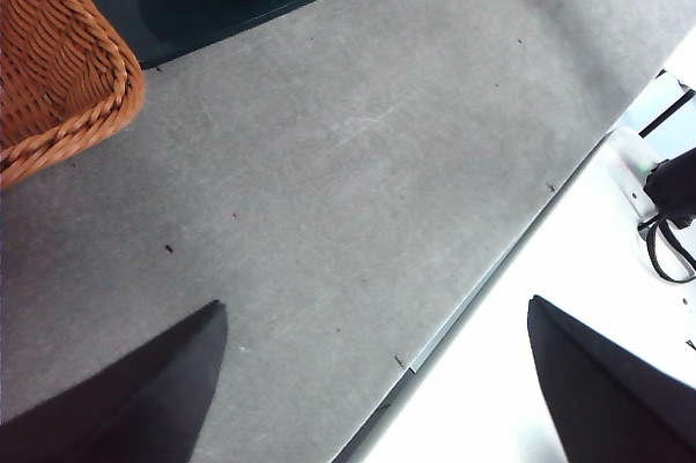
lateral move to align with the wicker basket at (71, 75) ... Left: 16.7 centimeters.
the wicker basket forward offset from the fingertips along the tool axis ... 18.2 centimeters.
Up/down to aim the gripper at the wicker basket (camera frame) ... Up.
